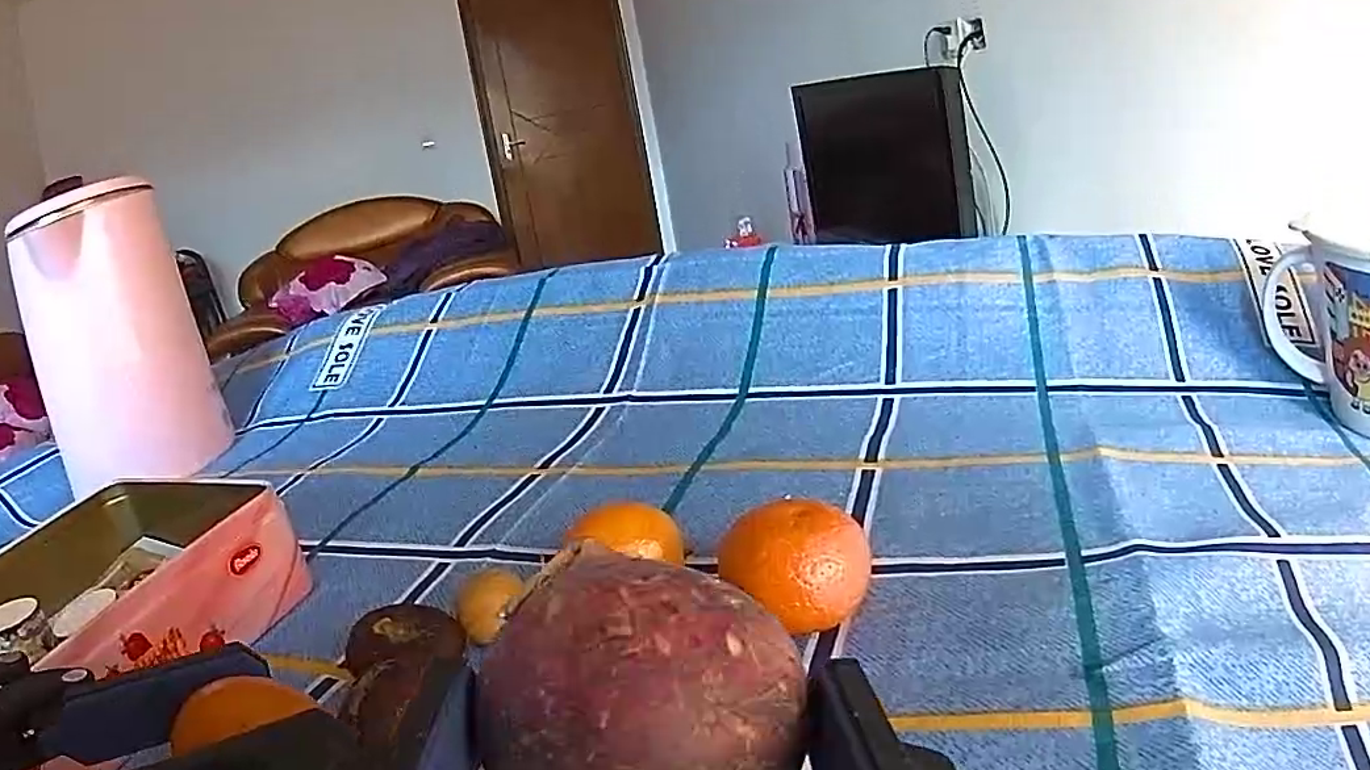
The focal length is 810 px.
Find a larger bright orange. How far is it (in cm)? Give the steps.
Location: (800, 556)
Endpoints: (744, 515), (858, 604)
Apparent size = sqrt((858 - 744)^2 + (604 - 515)^2) = 145 px
True size ≈ 4.3 cm
Depth = focal length * true size / apparent size = 810 * 4.3 / 145 = 24.0 cm
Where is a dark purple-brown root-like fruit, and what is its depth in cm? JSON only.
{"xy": [639, 698], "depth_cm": 9.7}
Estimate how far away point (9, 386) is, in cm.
244.4
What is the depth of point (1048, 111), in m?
1.350
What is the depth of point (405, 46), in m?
3.850
